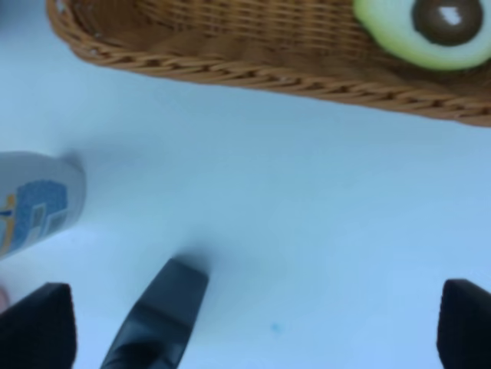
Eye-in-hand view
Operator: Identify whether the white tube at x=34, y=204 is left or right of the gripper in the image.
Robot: Left.
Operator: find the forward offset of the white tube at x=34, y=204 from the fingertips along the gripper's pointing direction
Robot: 137mm.
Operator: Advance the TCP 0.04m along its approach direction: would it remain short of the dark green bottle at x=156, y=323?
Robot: Yes.
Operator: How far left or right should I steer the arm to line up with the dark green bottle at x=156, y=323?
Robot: Left 50mm.
